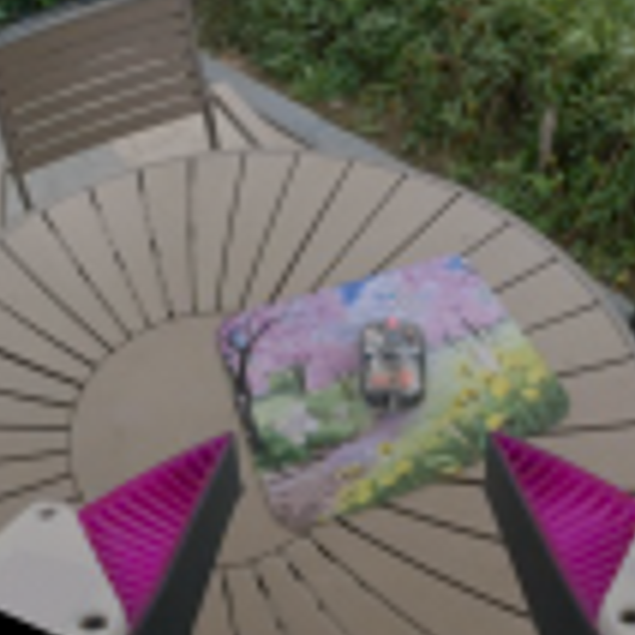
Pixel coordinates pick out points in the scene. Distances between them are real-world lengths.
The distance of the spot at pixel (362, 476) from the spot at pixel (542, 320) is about 24 centimeters.
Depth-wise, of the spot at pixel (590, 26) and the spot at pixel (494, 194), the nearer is the spot at pixel (590, 26).
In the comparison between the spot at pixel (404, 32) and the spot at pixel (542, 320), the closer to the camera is the spot at pixel (542, 320).
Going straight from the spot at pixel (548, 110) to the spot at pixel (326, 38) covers 122 centimeters.
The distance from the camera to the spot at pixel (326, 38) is 227 centimeters.
